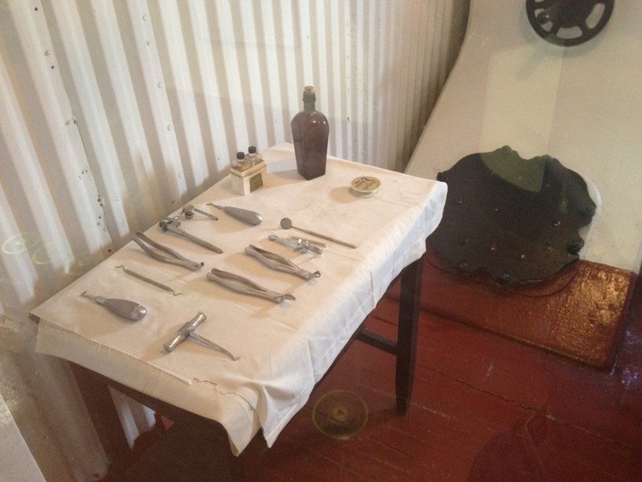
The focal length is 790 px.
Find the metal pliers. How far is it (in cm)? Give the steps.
Position in the image: (245, 286)
Endpoints: (207, 273), (294, 299)
Span in pixels = √((294 − 207)² + (299 − 273)²) = 91 px
Real span ≈ 18.3 cm
Distance = focal length × real span / span in pixels = 790 × 18.3 / 91 = 158.9 cm
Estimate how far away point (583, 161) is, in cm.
278.1
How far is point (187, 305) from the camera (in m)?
1.557
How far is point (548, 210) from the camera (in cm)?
276.3
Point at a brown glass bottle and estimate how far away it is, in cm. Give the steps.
Position in the image: (310, 137)
Endpoints: (308, 86), (311, 179)
Span in pixels = √((311 − 308)² + (179 − 86)²) = 93 px
Real span ≈ 22.1 cm
Distance = focal length × real span / span in pixels = 790 × 22.1 / 93 = 187.7 cm
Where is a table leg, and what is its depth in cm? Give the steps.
Position in the image: (408, 333)
Endpoints: (402, 413), (415, 262)
Span in pixels = √((415 − 402)² + (413 − 262)²) = 152 px
Real span ≈ 40.8 cm
Distance = focal length × real span / span in pixels = 790 × 40.8 / 152 = 212.1 cm
